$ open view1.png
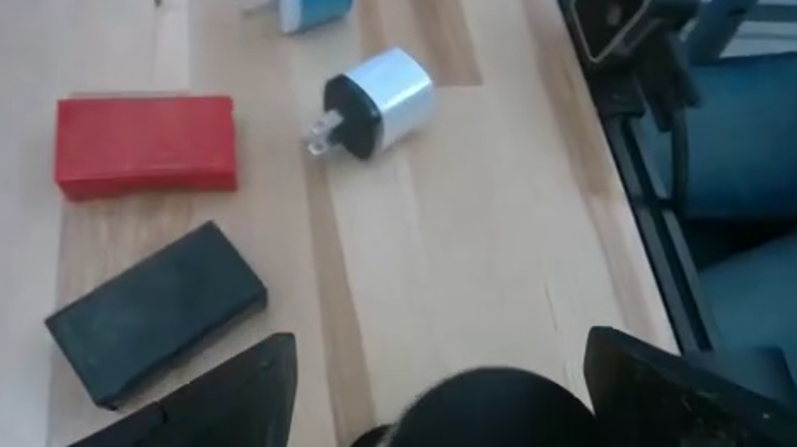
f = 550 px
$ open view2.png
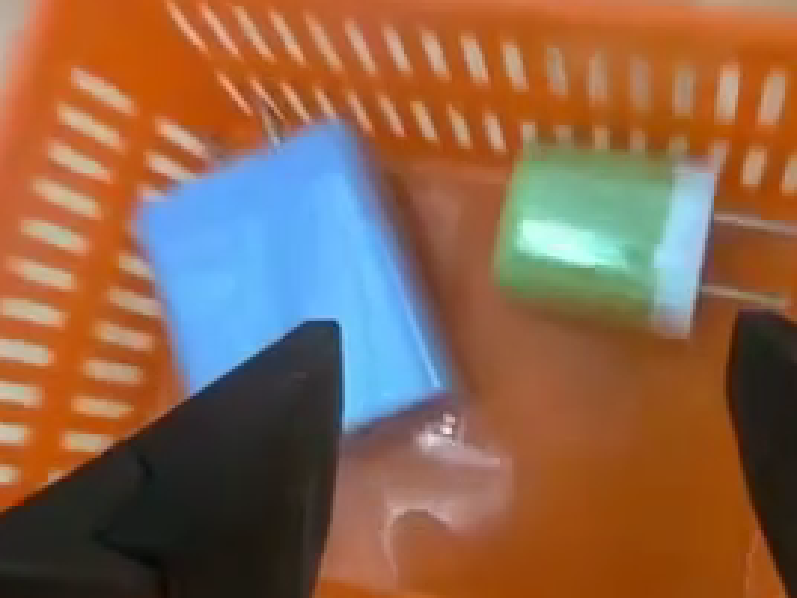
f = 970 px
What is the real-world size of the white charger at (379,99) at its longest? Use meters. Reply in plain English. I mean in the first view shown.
0.054 meters.
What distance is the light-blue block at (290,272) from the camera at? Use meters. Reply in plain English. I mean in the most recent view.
Somewhere near 0.172 meters.
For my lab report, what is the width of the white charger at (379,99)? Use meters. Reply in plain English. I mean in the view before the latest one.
0.033 meters wide.
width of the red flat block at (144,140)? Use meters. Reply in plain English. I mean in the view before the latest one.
Something like 0.036 meters.
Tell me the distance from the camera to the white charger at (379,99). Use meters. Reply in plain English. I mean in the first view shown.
It's about 0.209 meters away.
